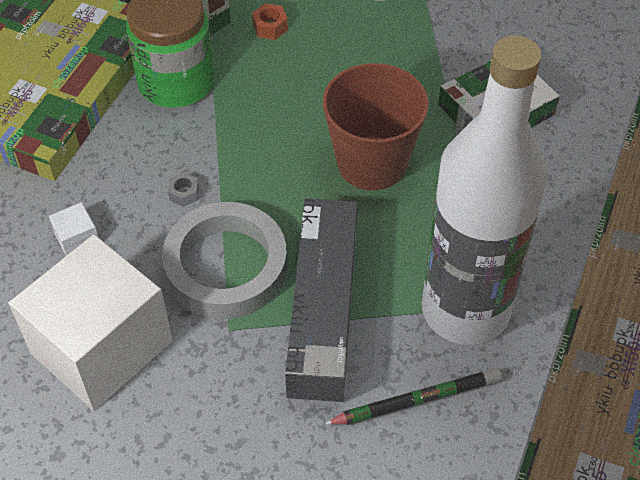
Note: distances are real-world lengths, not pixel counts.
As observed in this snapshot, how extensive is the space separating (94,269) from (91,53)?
29.4 cm

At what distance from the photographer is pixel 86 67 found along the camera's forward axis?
3.478 ft

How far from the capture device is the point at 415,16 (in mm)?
1139

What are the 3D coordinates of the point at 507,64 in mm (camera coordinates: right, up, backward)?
(116, 109, -686)

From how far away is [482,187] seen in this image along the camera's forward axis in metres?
0.757

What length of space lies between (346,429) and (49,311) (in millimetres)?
248

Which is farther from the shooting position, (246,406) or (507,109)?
(246,406)

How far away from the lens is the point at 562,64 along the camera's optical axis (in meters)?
1.102

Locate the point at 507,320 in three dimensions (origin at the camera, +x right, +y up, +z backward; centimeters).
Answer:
(15.5, -6.7, -91.5)

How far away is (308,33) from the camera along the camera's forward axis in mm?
1126

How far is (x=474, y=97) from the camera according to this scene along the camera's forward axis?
3.402 feet

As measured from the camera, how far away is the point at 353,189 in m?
1.010

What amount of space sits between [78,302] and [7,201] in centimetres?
20.4

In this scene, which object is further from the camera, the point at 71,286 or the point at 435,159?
the point at 435,159

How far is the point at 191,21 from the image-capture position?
0.997 m

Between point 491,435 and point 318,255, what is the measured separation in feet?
0.662

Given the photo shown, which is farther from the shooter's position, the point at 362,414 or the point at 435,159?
the point at 435,159

